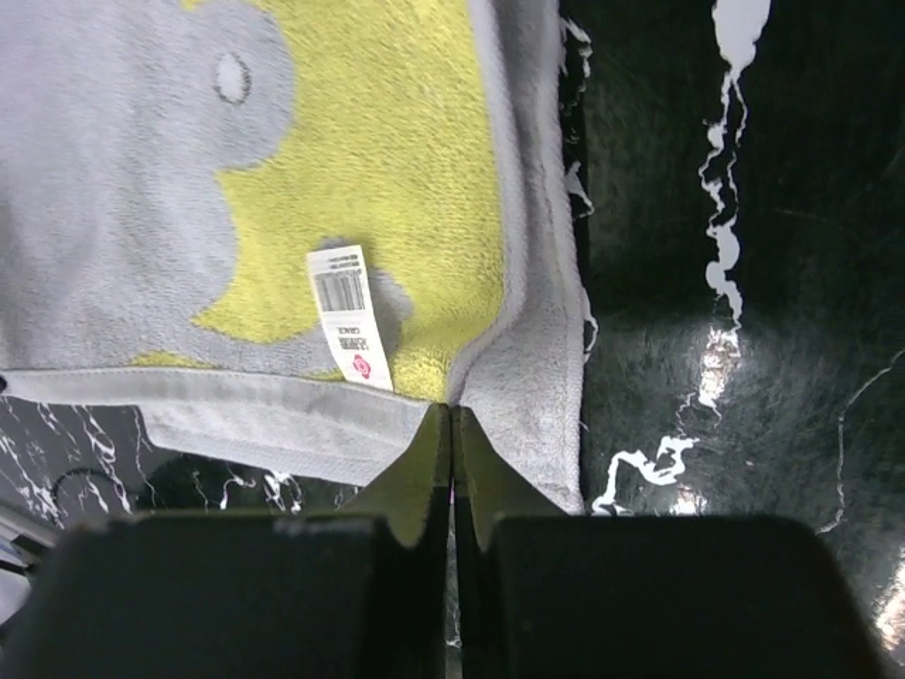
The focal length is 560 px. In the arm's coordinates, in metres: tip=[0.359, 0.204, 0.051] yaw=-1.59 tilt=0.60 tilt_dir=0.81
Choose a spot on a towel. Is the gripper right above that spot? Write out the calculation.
Towel: at (193, 144)
Spot straight below the gripper: (498, 364)
Gap right in the picture ≈ -0.110 m
Gap up in the picture ≈ 0.061 m
Picture right, in the arm's axes = (cos(yaw), sin(yaw)) = (cos(-1.59), sin(-1.59)) = (-0.019, -1.000)
Picture up, in the arm's axes = (-sin(yaw), cos(yaw)) = (1.000, -0.019)
Move = gap right × picture right + gap up × picture up = -0.110 × (-0.019, -1.000) + 0.061 × (1.000, -0.019) = (0.063, 0.109) m
New position = tip + move = (0.359, 0.204) + (0.063, 0.109) = (0.422, 0.313) m
Distance to move = √(0.063² + 0.109²) = 0.126 m
Lined up (within 0.02 m)? 0.126 ≥ 0.02, so no
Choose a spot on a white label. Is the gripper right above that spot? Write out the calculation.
White label: at (337, 272)
Spot straight below the gripper: (498, 364)
Gap right in the picture ≈ -0.054 m
Gap up in the picture ≈ 0.024 m
Picture right, in the arm's axes = (cos(yaw), sin(yaw)) = (cos(-1.59), sin(-1.59)) = (-0.019, -1.000)
Picture up, in the arm's axes = (-sin(yaw), cos(yaw)) = (1.000, -0.019)
Move = gap right × picture right + gap up × picture up = -0.054 × (-0.019, -1.000) + 0.024 × (1.000, -0.019) = (0.025, 0.054) m
New position = tip + move = (0.359, 0.204) + (0.025, 0.054) = (0.384, 0.258) m
Distance to move = √(0.025² + 0.054²) = 0.060 m
Lined up (within 0.02 m)? 0.060 ≥ 0.02, so no
